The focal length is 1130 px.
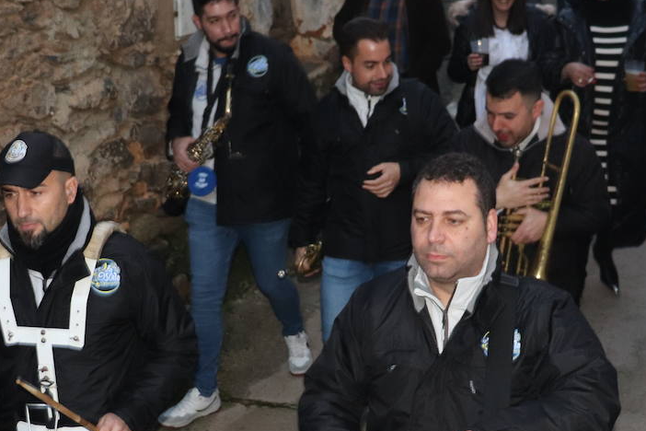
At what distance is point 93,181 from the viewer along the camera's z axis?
5.69 metres

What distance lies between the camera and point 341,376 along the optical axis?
310 cm

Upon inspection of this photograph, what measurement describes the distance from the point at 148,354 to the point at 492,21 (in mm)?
3393

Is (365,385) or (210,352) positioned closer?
(365,385)

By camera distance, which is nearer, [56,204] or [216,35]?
[56,204]

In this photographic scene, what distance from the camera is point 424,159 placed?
16.1 feet

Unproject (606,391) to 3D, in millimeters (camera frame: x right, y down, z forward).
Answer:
(737, 457, 2902)

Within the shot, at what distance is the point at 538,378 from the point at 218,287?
9.03ft

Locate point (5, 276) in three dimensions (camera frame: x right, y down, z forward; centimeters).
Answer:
(-98, 19, 347)

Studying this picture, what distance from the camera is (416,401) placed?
2968 millimetres

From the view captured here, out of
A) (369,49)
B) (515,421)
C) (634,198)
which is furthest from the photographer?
(634,198)

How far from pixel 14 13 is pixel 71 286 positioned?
2.06m

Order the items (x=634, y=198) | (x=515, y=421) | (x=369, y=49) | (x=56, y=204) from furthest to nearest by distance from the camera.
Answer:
(x=634, y=198) → (x=369, y=49) → (x=56, y=204) → (x=515, y=421)

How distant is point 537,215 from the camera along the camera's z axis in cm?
438

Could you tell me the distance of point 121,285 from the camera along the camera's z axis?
3.45 meters

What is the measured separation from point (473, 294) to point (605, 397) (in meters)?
0.43

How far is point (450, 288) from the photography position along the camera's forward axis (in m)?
2.99

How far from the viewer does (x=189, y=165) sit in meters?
5.28

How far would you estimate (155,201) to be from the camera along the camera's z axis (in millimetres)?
6198

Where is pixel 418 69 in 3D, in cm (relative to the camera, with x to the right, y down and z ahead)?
(61, -94, 731)

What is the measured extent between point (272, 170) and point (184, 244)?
1.37 metres

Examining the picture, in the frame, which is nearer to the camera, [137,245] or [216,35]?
[137,245]

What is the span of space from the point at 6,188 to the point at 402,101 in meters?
2.07
